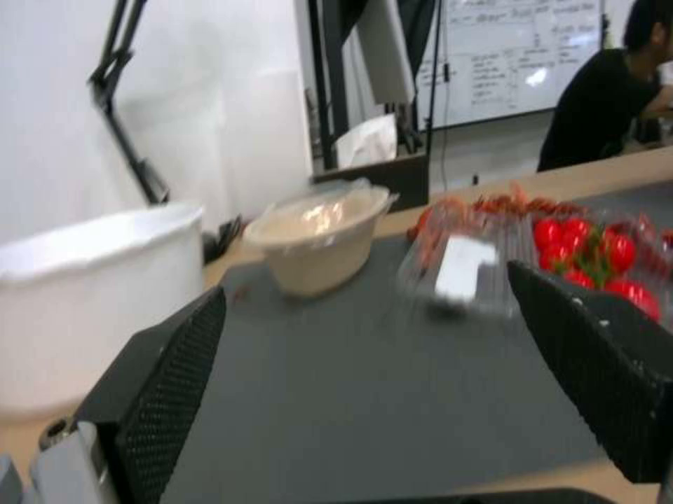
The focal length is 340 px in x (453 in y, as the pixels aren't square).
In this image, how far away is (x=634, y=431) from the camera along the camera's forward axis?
7.2 centimetres

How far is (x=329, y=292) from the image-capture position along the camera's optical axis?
1.237ft

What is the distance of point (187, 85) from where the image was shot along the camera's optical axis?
71.0 centimetres

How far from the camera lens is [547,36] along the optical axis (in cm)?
256.9

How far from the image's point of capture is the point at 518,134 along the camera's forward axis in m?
2.868

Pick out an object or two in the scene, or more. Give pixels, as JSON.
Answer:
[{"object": "bowl", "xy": [318, 239]}]

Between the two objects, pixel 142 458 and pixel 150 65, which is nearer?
pixel 142 458

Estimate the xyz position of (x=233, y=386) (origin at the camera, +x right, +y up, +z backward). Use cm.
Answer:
(-7.6, -7.4, -25.3)

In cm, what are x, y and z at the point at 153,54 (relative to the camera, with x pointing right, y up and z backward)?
(-37.1, 30.5, -69.2)

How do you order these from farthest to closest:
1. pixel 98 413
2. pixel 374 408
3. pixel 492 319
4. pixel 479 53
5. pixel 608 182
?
pixel 479 53, pixel 608 182, pixel 492 319, pixel 374 408, pixel 98 413

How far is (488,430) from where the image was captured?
18.3 centimetres

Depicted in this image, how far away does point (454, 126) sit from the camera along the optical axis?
2612 mm

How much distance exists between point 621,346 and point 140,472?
0.107 metres

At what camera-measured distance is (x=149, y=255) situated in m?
0.298

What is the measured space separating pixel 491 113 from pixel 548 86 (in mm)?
491

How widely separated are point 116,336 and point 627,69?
2.095 m

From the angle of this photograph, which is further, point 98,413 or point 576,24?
point 576,24

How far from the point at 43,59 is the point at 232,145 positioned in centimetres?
37.8
